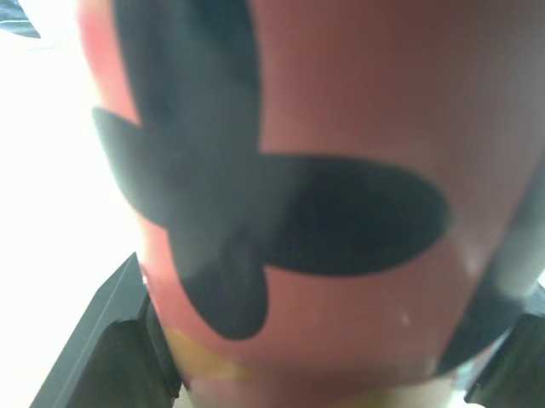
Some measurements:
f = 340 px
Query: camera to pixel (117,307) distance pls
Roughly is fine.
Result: Maybe 7 cm.
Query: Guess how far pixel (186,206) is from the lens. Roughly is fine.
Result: Somewhere near 6 cm.
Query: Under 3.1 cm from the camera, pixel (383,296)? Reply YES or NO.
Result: NO
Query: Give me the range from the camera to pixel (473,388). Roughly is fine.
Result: About 7 cm.
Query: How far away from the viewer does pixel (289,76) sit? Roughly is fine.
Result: Somewhere near 5 cm.
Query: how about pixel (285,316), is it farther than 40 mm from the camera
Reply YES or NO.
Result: YES
